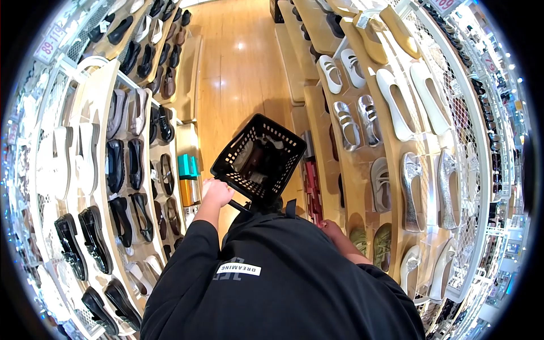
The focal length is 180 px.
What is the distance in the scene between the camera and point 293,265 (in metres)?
0.267

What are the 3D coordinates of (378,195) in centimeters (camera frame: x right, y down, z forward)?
(43.4, 9.0, 59.1)

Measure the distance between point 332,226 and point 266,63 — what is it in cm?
157.1

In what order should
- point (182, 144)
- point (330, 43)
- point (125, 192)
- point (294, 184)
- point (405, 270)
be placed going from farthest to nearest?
point (294, 184), point (182, 144), point (330, 43), point (125, 192), point (405, 270)

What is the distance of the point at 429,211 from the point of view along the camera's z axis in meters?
0.407

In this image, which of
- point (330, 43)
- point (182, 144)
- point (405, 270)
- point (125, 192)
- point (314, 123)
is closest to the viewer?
point (405, 270)

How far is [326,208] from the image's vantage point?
3.291 feet

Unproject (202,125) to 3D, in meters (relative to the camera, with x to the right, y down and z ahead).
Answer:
(-0.594, -0.421, 1.434)

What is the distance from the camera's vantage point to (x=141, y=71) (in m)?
0.641

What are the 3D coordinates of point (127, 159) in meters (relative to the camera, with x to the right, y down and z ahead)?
(-0.708, -0.065, 0.657)

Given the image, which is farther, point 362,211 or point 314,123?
point 314,123

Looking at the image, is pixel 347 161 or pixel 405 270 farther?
pixel 347 161

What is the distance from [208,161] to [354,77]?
1253 mm

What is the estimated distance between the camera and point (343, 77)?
68.5cm

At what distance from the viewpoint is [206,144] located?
1467 mm

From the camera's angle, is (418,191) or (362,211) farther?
(362,211)

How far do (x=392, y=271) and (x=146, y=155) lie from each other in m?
1.099

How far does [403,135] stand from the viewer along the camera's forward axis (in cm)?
36.4

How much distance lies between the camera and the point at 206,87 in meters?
1.456

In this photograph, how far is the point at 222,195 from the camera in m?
0.601

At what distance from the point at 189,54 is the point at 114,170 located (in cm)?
146.9

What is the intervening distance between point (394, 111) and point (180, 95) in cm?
160.5

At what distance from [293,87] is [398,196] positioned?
1.303 m
